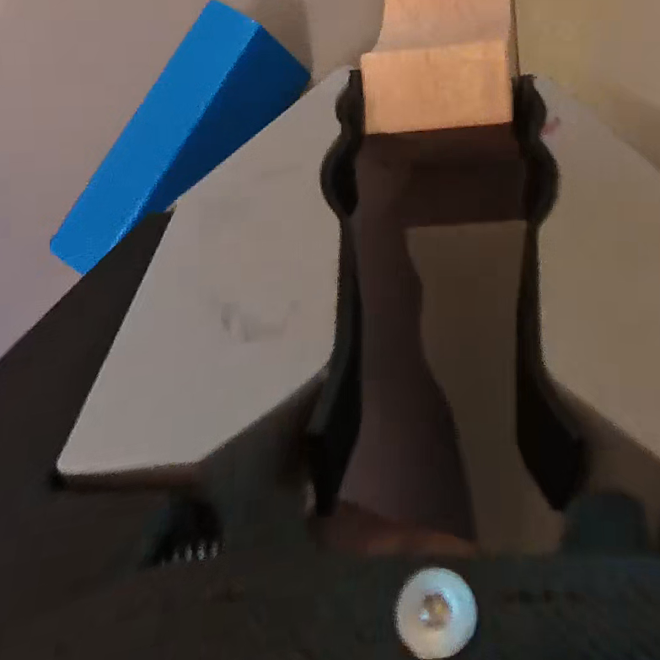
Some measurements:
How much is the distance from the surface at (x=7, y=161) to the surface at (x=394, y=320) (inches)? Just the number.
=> 4.4
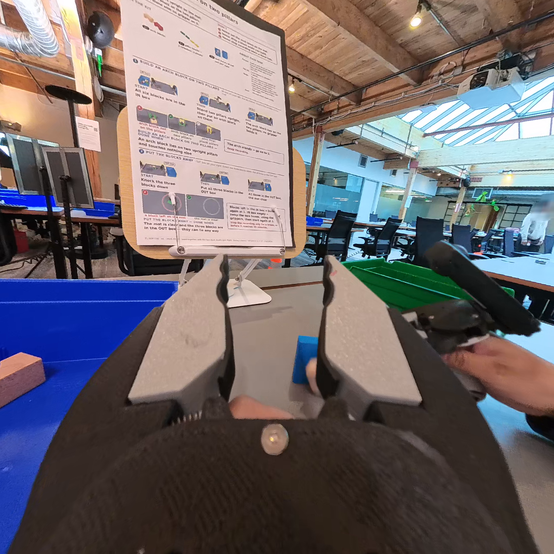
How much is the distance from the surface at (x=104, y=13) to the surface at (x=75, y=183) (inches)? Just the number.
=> 167.7
